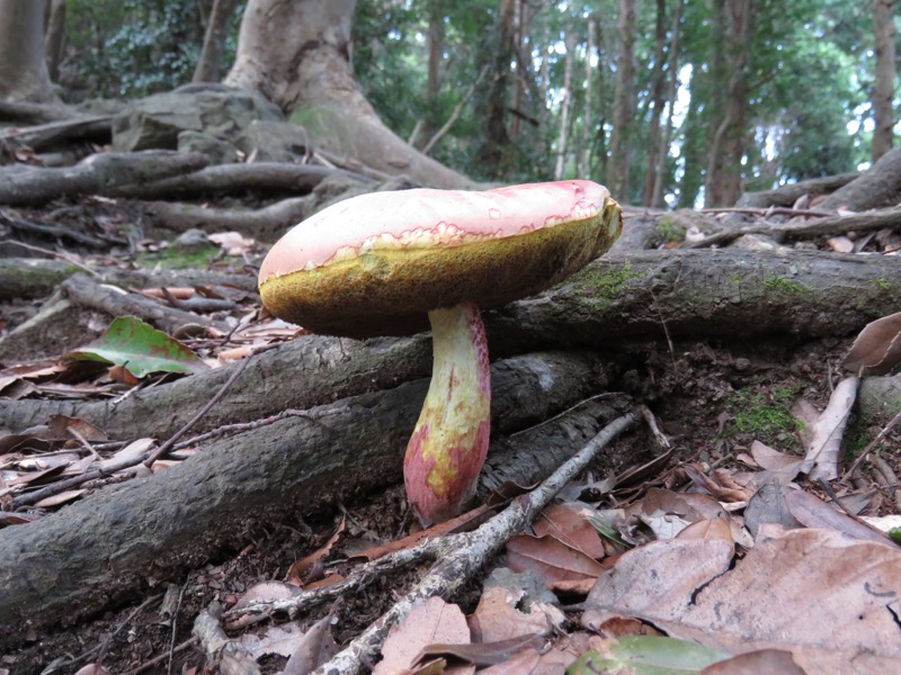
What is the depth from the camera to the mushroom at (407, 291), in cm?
15.1
